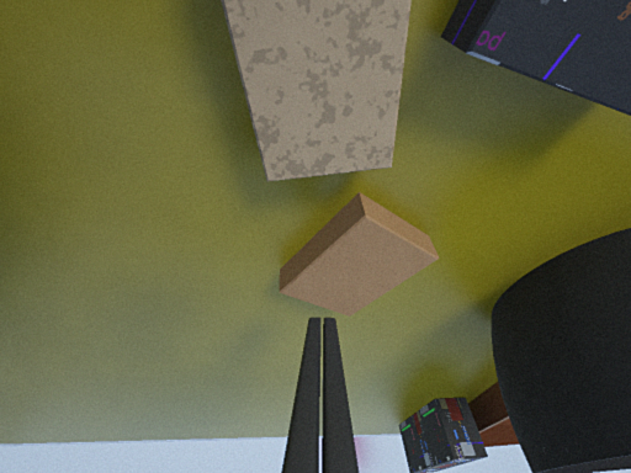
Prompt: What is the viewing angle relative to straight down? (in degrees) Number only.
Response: 46

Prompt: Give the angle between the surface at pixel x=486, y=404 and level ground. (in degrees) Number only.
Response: 90

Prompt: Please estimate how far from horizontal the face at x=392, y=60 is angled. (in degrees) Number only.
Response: 0

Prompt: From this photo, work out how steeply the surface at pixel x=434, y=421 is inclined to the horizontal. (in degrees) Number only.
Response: 90

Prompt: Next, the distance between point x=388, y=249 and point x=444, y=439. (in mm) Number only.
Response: 354

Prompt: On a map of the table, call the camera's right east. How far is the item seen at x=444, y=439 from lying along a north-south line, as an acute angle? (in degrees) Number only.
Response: 11

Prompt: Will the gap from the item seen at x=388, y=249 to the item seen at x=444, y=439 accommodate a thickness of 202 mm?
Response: Yes

